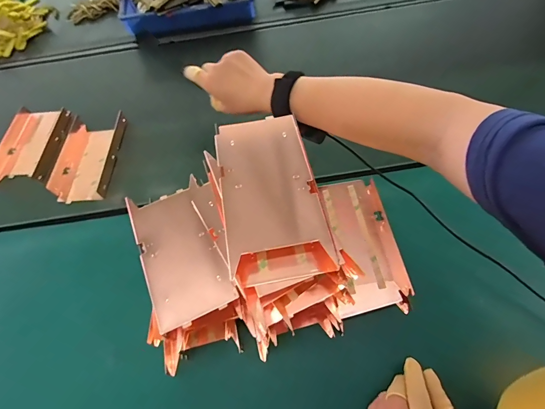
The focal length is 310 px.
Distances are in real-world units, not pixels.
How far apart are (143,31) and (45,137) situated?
282 millimetres

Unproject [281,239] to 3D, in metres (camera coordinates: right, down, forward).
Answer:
(0.008, 0.028, 0.253)

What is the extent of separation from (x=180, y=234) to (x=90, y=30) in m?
0.618

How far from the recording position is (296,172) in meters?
0.287

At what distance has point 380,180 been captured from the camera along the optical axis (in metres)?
0.404

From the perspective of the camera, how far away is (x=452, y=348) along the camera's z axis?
388 mm

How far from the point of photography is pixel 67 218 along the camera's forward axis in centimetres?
47.3

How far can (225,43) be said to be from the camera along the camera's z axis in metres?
0.684

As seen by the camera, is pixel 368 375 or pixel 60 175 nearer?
pixel 368 375

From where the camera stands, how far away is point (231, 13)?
650 mm

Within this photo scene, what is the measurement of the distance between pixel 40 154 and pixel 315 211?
51.1 cm

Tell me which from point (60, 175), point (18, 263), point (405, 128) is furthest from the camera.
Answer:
point (60, 175)

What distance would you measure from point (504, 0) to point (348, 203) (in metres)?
0.620

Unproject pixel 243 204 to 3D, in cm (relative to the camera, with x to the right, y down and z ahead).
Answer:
(-2.5, 0.0, 27.2)

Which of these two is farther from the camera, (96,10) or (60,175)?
(96,10)

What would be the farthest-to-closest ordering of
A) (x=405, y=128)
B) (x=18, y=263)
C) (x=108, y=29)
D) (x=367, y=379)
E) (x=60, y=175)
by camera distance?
1. (x=108, y=29)
2. (x=60, y=175)
3. (x=18, y=263)
4. (x=367, y=379)
5. (x=405, y=128)

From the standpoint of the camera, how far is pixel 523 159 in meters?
0.221

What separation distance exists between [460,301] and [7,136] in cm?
76.0

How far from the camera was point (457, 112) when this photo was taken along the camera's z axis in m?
0.274

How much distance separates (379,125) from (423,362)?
0.994ft

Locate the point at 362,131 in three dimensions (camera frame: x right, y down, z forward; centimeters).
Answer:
(9.6, -7.9, 33.5)

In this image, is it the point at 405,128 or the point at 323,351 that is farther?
the point at 323,351

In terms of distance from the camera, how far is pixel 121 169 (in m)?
0.516
